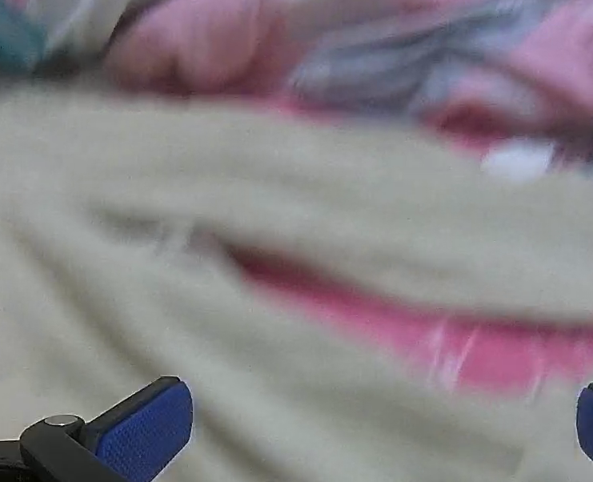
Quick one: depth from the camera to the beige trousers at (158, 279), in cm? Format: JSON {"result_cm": 27.1}
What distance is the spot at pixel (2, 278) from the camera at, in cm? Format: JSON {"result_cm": 27.5}
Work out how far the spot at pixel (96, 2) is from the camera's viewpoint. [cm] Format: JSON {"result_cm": 46.3}
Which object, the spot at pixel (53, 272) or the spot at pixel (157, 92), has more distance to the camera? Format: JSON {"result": "spot at pixel (157, 92)"}
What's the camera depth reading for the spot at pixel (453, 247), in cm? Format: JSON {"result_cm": 34.6}
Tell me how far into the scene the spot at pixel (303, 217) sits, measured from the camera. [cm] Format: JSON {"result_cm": 34.0}
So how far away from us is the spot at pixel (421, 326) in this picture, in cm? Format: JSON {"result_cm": 29.8}
